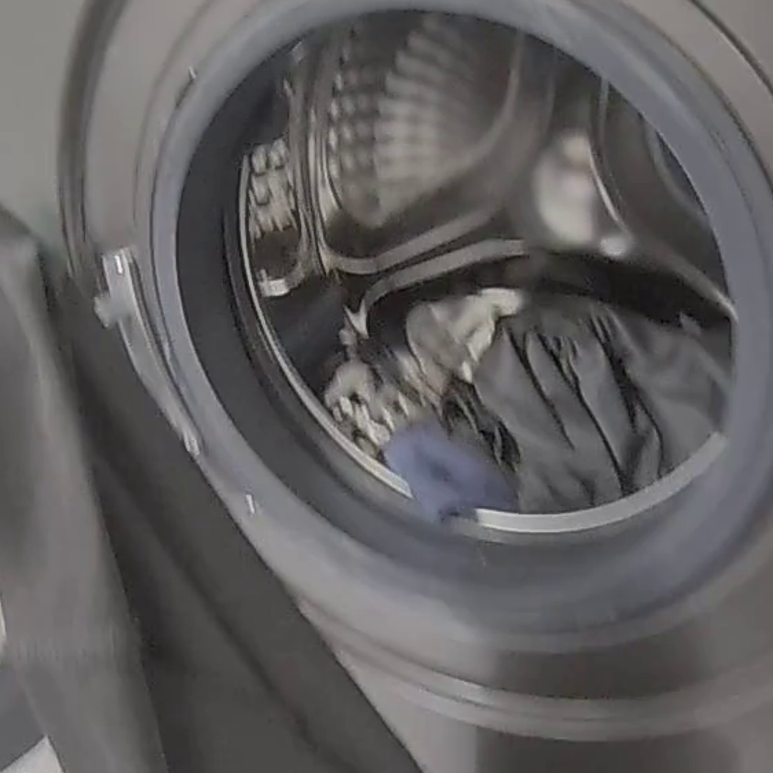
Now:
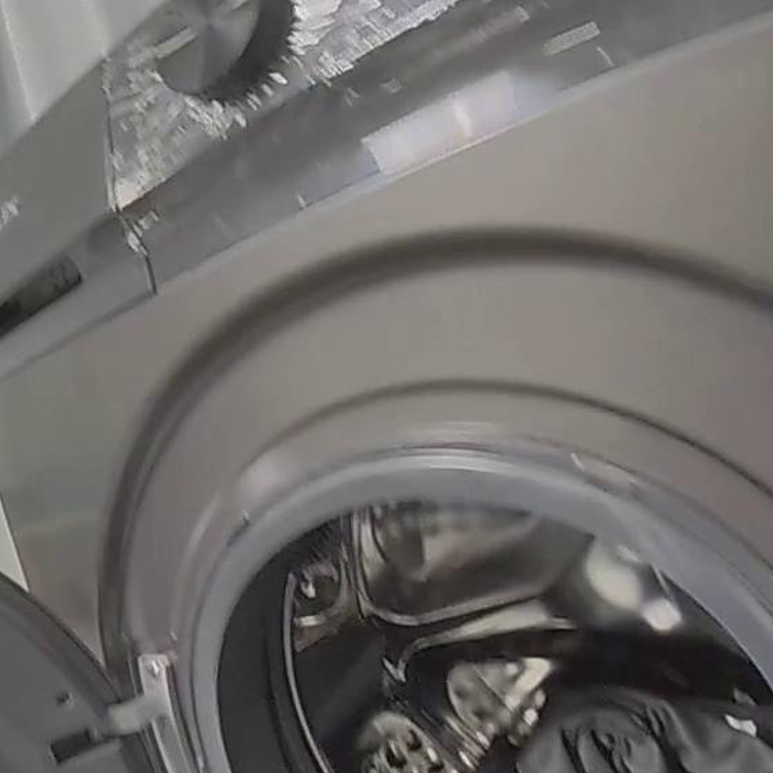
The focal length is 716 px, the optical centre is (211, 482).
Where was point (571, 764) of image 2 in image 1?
[520, 364]
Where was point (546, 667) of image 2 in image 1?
[498, 298]
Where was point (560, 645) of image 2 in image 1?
[510, 273]
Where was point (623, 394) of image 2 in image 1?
out of view
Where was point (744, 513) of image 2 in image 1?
out of view
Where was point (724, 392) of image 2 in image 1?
out of view
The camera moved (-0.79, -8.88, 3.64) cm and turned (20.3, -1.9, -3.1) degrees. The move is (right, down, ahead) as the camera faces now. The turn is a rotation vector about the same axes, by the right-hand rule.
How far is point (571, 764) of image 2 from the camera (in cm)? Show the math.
Same point in image 1: (520, 364)
Lens distortion: too large to triangulate
Estimated depth: about 41.1 cm
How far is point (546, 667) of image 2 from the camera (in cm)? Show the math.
Same point in image 1: (498, 298)
Lens distortion: too large to triangulate
Estimated depth: about 54.4 cm
